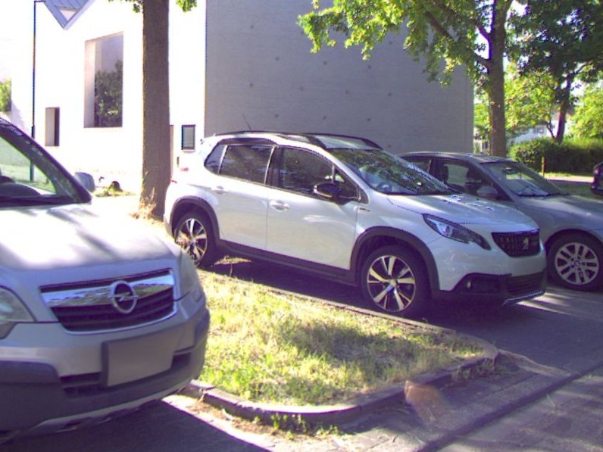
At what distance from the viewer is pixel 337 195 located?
7.34 metres

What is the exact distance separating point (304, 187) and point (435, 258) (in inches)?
59.1

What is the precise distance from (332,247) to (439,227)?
107 centimetres

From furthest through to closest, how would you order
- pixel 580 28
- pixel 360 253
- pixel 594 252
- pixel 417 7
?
pixel 580 28 > pixel 417 7 > pixel 594 252 > pixel 360 253

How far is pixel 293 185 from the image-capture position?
7675 millimetres

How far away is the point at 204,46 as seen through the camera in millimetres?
28144

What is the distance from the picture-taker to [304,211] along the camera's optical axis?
752 cm

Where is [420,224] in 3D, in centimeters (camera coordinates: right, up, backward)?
(98, 3, -681)

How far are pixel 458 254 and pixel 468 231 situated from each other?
0.72 ft

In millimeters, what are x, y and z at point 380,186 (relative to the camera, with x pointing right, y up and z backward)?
(686, 356, -7127)

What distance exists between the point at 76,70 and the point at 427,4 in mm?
22907

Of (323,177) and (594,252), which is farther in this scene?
(594,252)

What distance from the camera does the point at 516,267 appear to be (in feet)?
22.6

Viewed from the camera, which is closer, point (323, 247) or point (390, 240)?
point (390, 240)

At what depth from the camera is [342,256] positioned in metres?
7.31

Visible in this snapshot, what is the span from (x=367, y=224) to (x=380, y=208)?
18cm

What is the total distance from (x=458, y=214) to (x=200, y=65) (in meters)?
23.1

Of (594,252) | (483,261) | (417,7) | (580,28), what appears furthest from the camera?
(580,28)

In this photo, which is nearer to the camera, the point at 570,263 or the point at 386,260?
the point at 386,260

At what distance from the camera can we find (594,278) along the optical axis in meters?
8.91

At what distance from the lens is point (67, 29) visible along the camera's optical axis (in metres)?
37.8

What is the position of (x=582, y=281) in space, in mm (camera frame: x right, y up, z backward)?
(2935, -532, -9008)

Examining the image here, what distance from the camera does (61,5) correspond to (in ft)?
132
